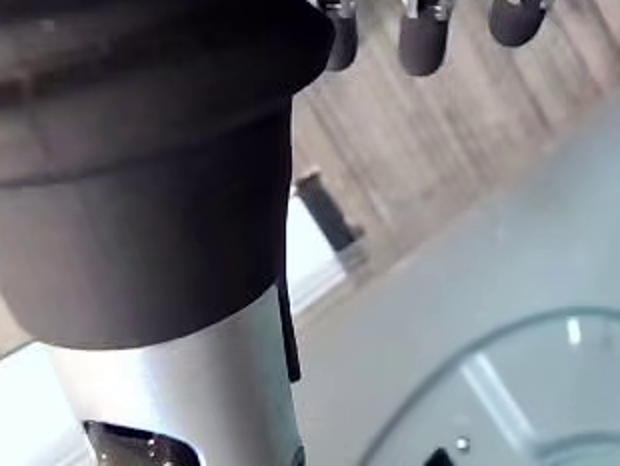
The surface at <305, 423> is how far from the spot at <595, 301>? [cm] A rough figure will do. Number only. 21
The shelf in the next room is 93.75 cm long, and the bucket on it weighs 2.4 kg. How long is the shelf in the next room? The shelf in the next room is 93.75 cm long.
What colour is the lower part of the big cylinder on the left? The lower part of the big cylinder is silver.
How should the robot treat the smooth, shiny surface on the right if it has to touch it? Touch it gently, without scraping
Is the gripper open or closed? Can't tell from this view
